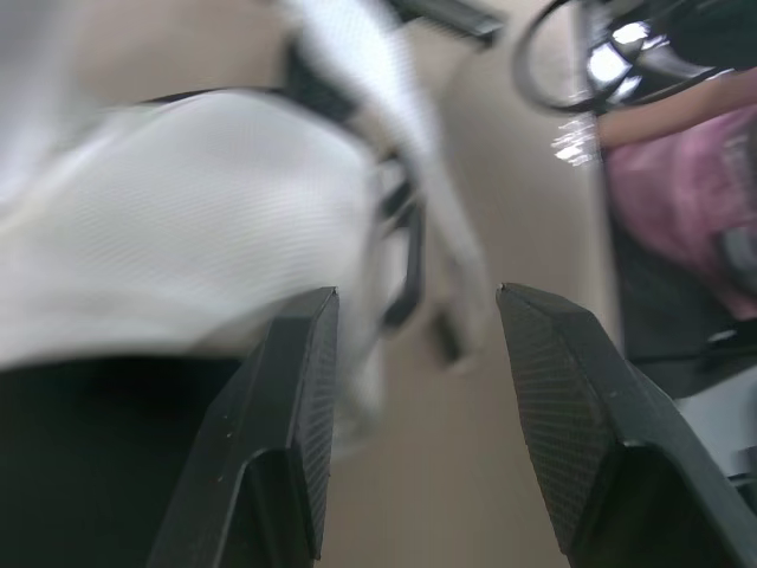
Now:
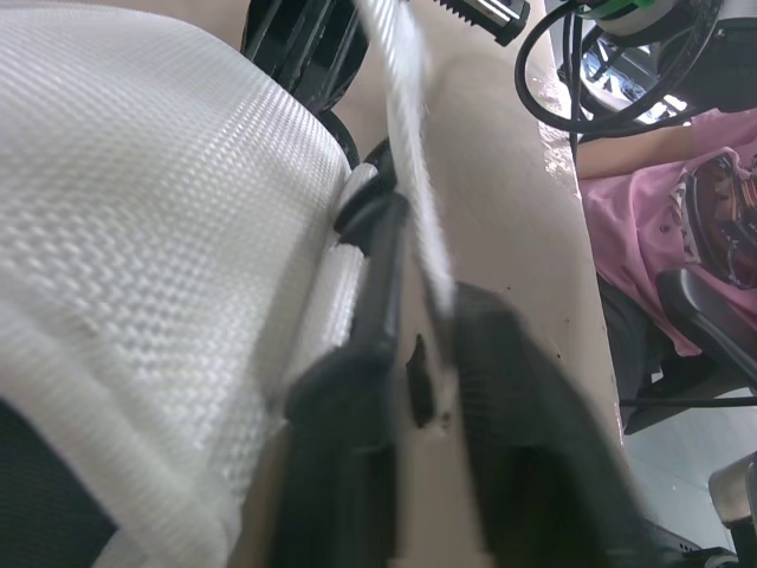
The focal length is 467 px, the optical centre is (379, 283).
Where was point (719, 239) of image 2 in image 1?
out of view
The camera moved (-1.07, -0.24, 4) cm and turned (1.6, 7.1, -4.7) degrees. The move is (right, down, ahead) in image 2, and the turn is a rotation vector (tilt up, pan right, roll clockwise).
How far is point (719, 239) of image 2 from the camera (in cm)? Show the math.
Same point in image 1: out of view, so can't triangulate
Depth by eye ≈ 70.7 cm
